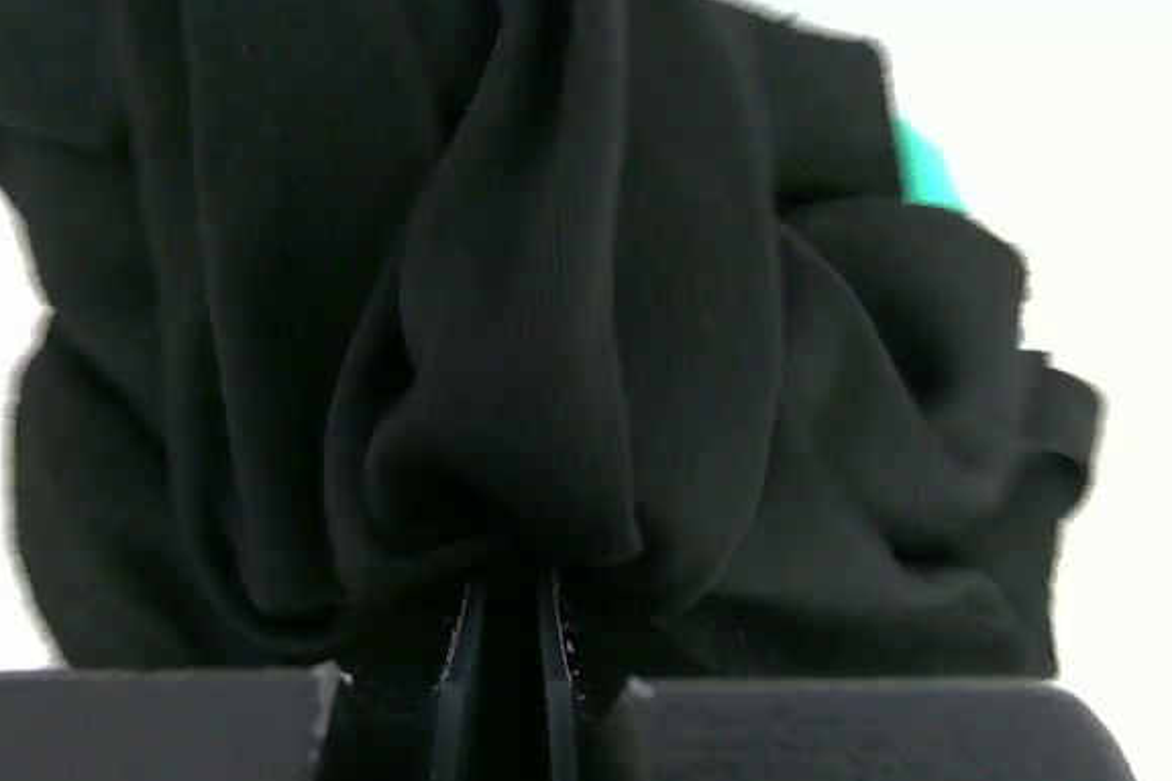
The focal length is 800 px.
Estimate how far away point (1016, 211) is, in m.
0.27
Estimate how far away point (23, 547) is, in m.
0.14
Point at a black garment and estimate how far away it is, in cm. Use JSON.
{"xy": [459, 247], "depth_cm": 10.3}
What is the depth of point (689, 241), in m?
0.11
